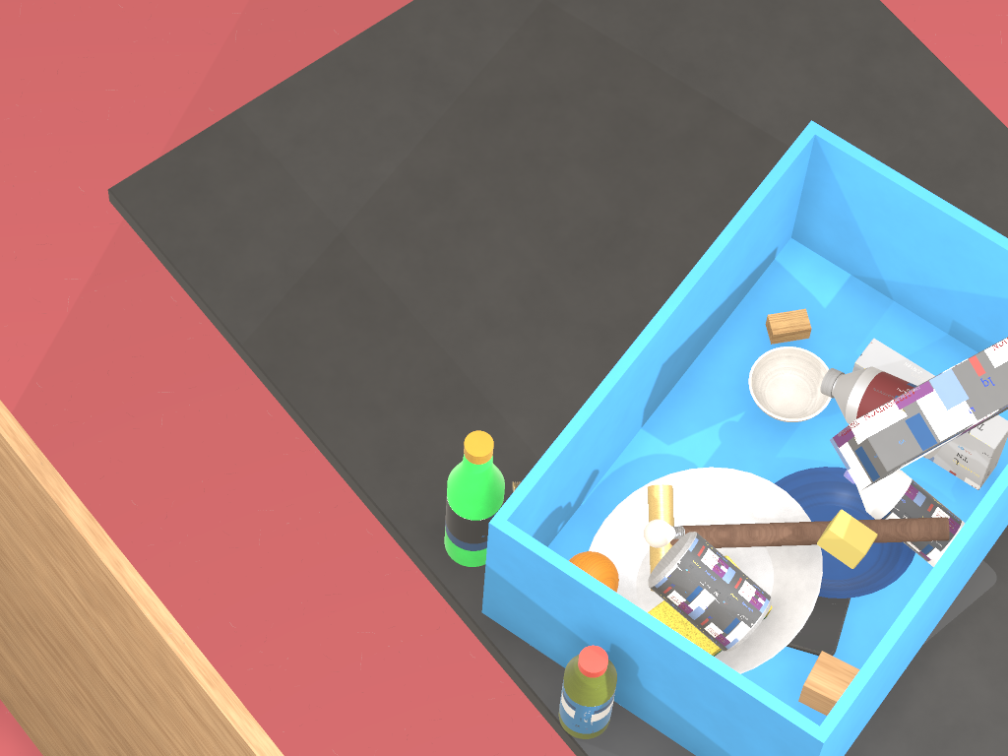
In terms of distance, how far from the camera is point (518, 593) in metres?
3.25

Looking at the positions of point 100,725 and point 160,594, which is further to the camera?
point 160,594

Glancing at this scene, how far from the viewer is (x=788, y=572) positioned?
10.871 ft

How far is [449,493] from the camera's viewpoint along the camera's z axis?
10.701ft

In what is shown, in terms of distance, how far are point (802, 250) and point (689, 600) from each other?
560mm

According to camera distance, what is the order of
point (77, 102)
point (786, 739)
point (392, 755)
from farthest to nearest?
1. point (77, 102)
2. point (392, 755)
3. point (786, 739)

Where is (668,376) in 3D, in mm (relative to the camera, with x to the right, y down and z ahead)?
(180, -2, 3435)

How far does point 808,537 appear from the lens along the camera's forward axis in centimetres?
329.1

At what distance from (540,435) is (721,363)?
221mm

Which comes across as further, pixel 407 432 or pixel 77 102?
pixel 77 102

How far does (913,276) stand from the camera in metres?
3.48

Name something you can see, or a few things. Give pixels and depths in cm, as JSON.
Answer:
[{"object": "block", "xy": [788, 326], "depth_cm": 350.4}, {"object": "bulb", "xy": [661, 533], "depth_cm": 326.2}]

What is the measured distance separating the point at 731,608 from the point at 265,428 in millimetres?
1131

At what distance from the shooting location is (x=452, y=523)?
3306 millimetres

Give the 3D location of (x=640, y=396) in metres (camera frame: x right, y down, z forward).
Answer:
(0.146, 0.019, 3.368)

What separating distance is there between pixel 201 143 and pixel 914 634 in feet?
3.33

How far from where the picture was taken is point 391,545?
4.08 metres

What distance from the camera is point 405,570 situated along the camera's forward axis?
4.07 metres
